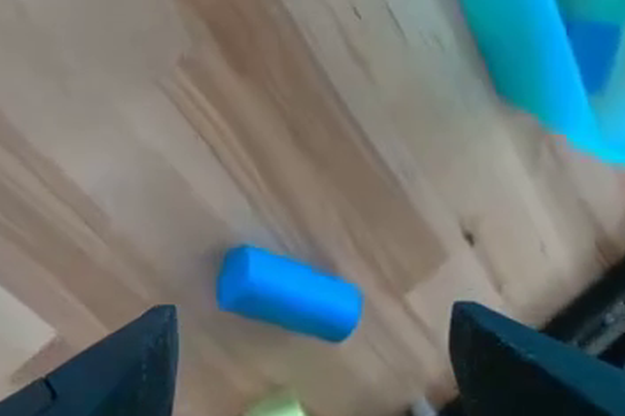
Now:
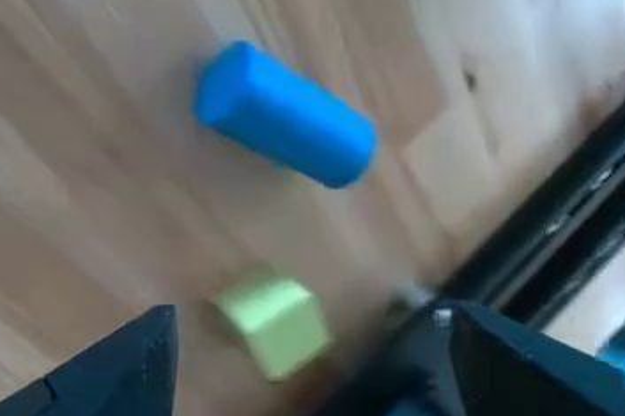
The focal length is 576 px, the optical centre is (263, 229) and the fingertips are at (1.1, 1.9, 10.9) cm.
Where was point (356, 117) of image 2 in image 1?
[348, 289]
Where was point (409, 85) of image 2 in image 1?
[408, 247]
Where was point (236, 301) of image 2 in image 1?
out of view
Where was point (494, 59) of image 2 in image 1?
[495, 217]
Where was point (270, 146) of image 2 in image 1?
[275, 318]
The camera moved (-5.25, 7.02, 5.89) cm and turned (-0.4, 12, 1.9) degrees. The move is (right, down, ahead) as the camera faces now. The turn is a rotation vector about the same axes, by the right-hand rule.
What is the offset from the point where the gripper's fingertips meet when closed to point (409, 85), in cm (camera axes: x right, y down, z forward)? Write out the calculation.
Same point in image 1: (408, 247)
Lens distortion: small
Without the rotation = (408, 247) rotated by (0.4, -12, -1.9) degrees = (285, 240)
Shift in y = 240 - 85 = 155 px
Pixels from centre = 240 - 229 = 11 px
Depth = (focal length * move down - pixels from centre * move ahead) / shift = (576 * 7.02 - 11 * 5.89) / 155 = (4043.52 - 64.79) / 155 = 3978.73 / 155 = 25.7 cm
Right of the camera = (x - centre x) * depth / focal length = (409 - 263) * 25.7 / 576 = 6.5 cm
Down from the camera = (y - centre y) * depth / focal length = (85 - 229) * 25.7 / 576 = -6.4 cm
Offset = (right, down, depth) - fingertips = (6.5, -6.4, 25.7) - (1.1, 1.9, 10.9) = (5.4, -8.3, 14.8) cm
Between the fingers? no
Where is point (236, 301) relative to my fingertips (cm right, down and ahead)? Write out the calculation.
Same point in image 1: out of view, so can't triangulate
Depth by eye: about 24.0 cm
Right of the camera = (x - centre x) * depth / focal length = (236 - 263) * 24.0 / 576 = -1.1 cm
Down from the camera = (y - centre y) * depth / focal length = (301 - 229) * 24.0 / 576 = 3.0 cm
Offset = (right, down, depth) - fingertips = (-1.1, 3.0, 24.0) - (1.1, 1.9, 10.9) = (-2.2, 1.1, 13.1) cm
Between the fingers? no
